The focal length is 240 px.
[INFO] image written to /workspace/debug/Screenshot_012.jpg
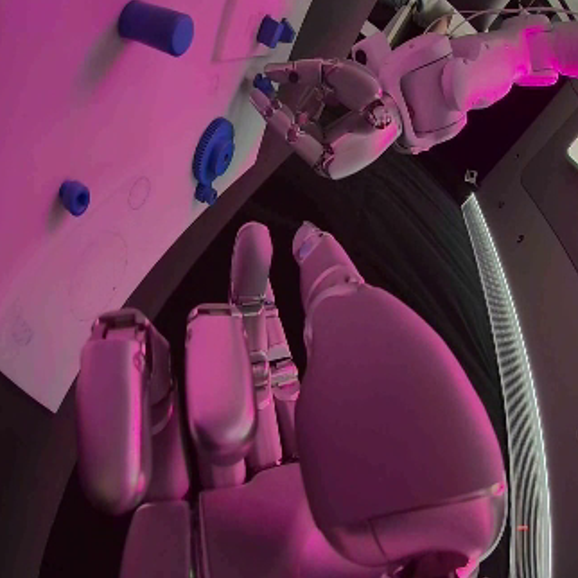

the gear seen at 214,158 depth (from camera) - 0.24 metres.
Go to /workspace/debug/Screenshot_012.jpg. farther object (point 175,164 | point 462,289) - Point 462,289.
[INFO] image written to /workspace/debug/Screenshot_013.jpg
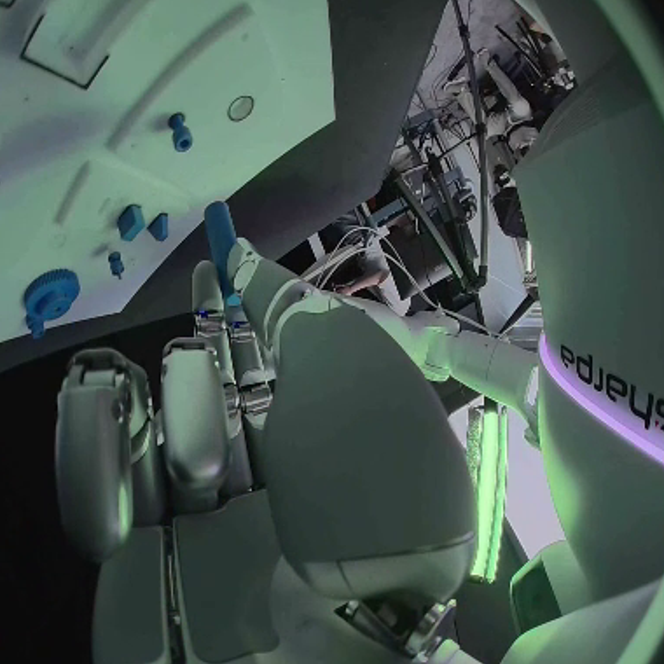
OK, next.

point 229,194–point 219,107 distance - 0.12 metres.
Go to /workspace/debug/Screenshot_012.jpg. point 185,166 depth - 0.23 metres.
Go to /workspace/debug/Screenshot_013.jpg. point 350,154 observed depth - 0.34 metres.
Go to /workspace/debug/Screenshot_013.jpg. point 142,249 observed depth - 0.21 metres.
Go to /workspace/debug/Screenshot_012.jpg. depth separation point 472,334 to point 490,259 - 0.46 metres.
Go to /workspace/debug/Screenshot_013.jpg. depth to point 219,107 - 0.13 metres.
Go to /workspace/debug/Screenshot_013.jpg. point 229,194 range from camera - 0.24 metres.
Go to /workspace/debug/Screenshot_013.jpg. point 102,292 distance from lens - 0.21 metres.
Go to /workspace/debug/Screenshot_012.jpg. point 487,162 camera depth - 1.97 metres.
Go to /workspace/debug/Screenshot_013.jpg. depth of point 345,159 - 0.35 metres.
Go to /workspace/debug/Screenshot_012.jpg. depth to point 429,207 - 1.75 metres.
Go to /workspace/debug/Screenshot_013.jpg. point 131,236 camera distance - 0.15 metres.
